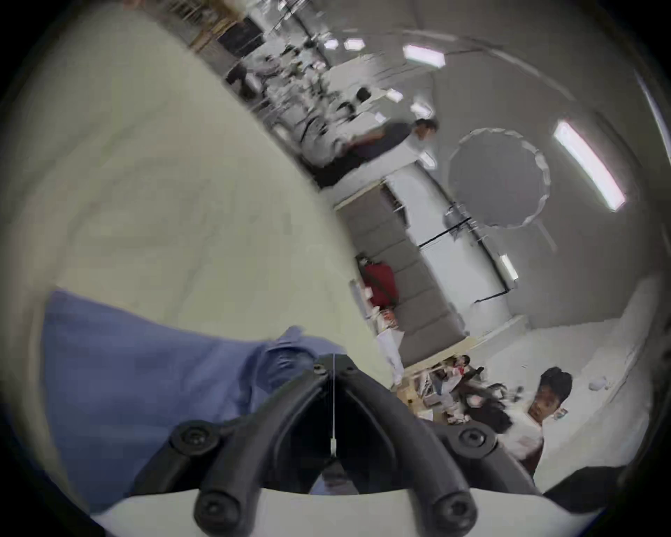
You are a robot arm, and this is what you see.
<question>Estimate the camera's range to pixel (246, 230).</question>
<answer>29.2cm.</answer>
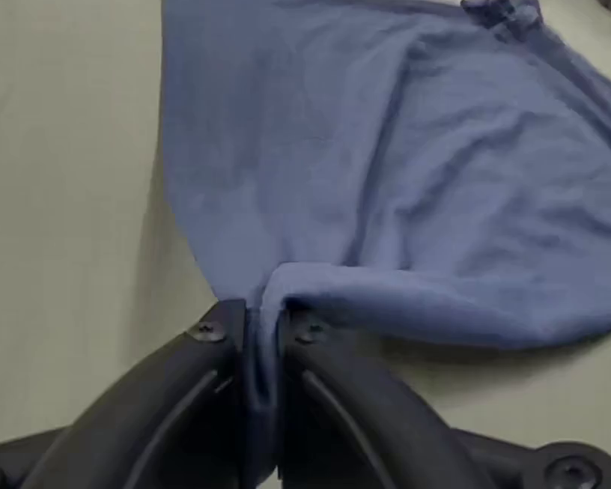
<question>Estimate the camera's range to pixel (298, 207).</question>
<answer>23.9cm.</answer>
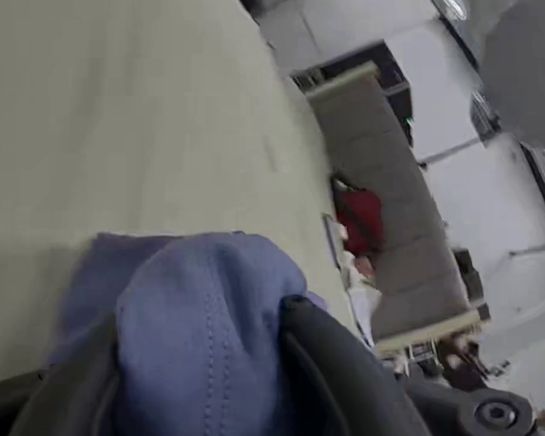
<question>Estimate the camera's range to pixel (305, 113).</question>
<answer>115.6cm.</answer>
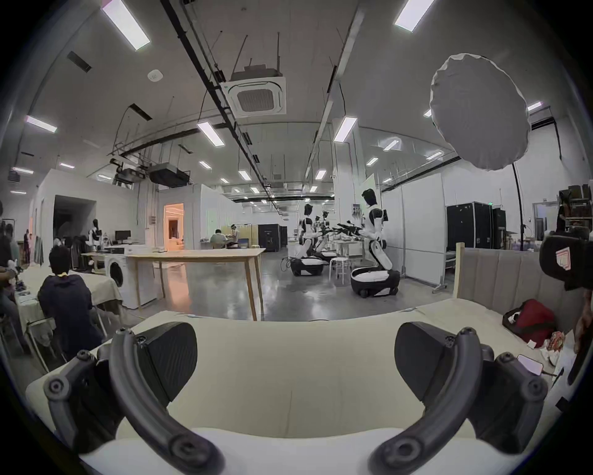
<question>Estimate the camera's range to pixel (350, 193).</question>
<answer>573.3cm.</answer>
